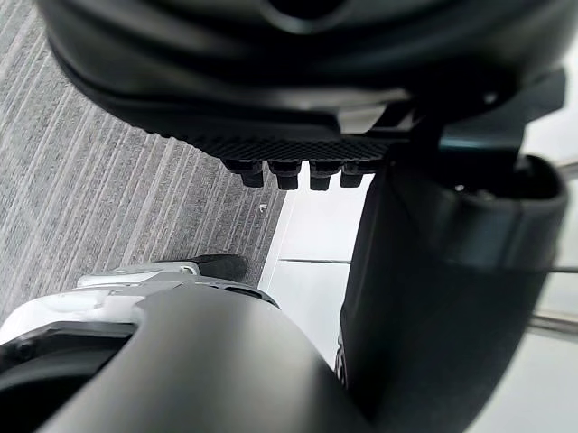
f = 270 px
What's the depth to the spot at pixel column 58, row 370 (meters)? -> 0.056 m.
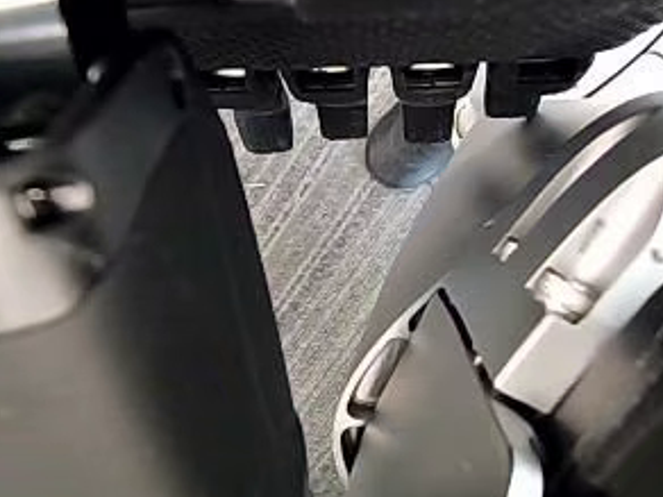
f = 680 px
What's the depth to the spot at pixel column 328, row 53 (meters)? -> 0.091 m.
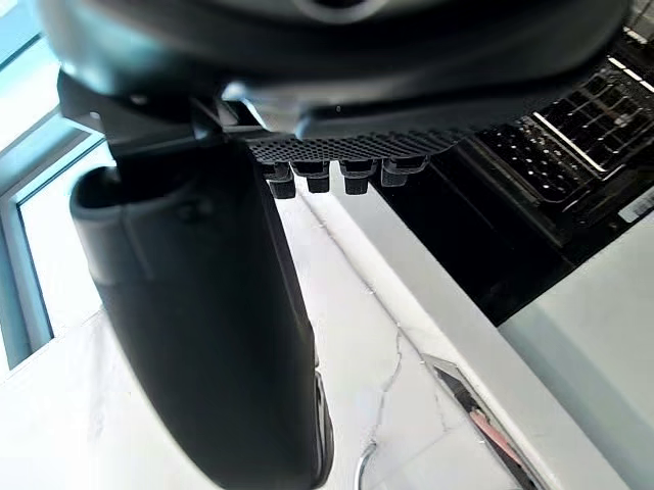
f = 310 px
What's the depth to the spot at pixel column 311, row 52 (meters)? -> 0.044 m.
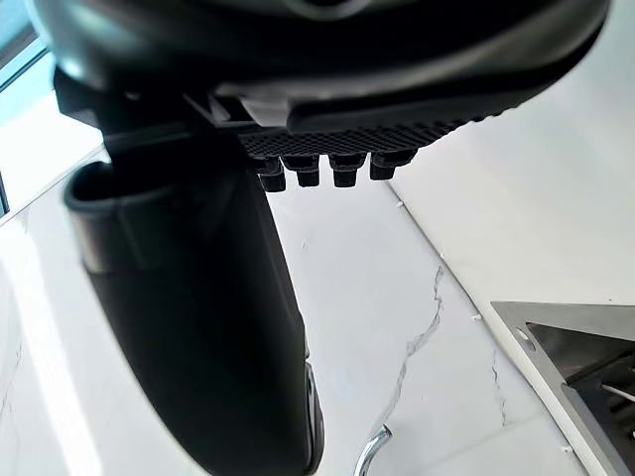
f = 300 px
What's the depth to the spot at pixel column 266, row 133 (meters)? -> 0.064 m.
